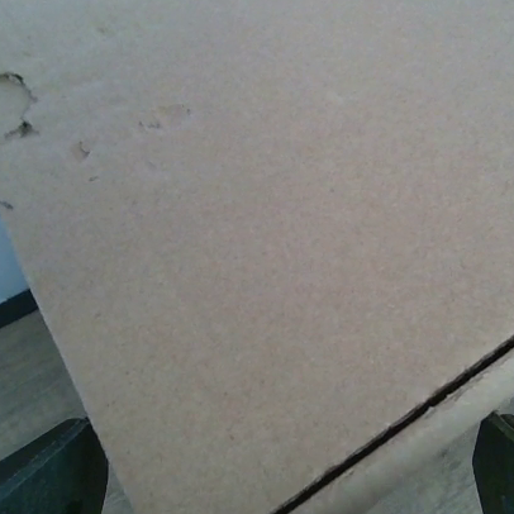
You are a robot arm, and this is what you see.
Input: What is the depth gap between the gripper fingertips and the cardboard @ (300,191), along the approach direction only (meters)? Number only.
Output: 0.017
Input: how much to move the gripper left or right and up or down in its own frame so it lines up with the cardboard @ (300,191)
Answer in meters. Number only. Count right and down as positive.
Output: (0.002, -0.046)
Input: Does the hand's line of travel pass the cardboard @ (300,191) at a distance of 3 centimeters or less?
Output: No.
